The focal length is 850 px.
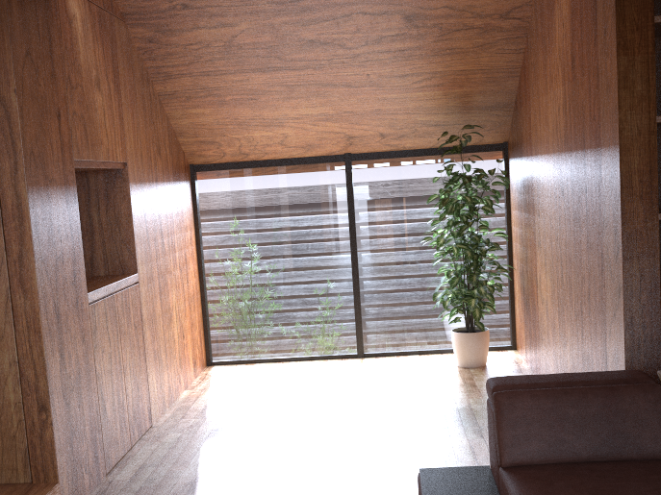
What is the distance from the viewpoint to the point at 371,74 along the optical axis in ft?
18.2

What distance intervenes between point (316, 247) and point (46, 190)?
3021 mm

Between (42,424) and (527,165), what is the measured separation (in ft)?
11.1

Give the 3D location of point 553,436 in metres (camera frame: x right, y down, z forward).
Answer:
(0.80, 0.68, 3.05)

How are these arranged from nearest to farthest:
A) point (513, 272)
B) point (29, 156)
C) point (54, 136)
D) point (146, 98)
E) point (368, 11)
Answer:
point (29, 156) < point (54, 136) < point (368, 11) < point (146, 98) < point (513, 272)

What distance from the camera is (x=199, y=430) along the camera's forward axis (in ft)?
16.0

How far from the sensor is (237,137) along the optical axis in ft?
20.3

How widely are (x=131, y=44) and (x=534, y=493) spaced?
363 centimetres

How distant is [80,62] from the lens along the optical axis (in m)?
4.24

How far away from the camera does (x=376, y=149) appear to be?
6360 mm

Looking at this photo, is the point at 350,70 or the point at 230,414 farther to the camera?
the point at 350,70

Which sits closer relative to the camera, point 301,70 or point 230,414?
point 230,414

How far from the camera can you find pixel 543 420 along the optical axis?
308 cm

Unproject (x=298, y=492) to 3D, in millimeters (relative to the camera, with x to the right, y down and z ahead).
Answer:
(-142, 1098, 3779)

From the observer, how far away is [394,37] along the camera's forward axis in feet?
17.2

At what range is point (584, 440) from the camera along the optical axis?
9.97 ft

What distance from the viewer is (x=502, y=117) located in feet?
19.8

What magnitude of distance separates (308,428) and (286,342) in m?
1.85

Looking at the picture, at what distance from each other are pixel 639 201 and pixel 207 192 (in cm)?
382

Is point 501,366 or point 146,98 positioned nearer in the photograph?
point 146,98

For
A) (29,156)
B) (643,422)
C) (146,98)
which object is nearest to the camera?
(643,422)

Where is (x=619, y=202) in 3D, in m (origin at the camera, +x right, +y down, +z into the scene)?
(1.14, -0.18, 3.39)

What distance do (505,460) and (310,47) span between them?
10.2 ft
